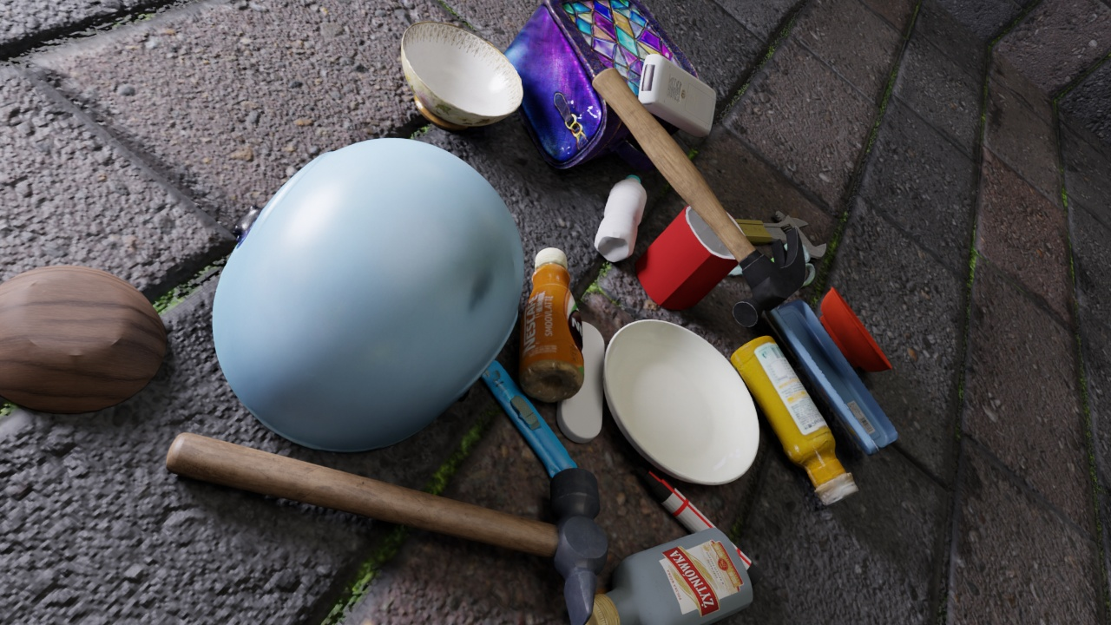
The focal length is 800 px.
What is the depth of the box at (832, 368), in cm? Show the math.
Edges: (781, 305), (883, 448)
Actual size: about 20.8 cm
Size in pixels = sqrt((883 - 781)^2 + (448 - 305)^2) = 176 px
Distance from the camera = focal length * actual size / size in pixels = 800 * 20.8 / 176 = 94.5 cm
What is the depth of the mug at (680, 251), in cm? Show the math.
Edges: (648, 296), (714, 233)
Actual size: about 10.4 cm
Size in pixels = sqrt((714 - 648)^2 + (296 - 233)^2) = 91 px
Distance from the camera = focal length * actual size / size in pixels = 800 * 10.4 / 91 = 91.4 cm
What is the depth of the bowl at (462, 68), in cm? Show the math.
Edges: (405, 78), (520, 78)
Actual size: about 12.8 cm
Size in pixels = 520 - 405 = 115 px
Distance from the camera = focal length * actual size / size in pixels = 800 * 12.8 / 115 = 89.0 cm
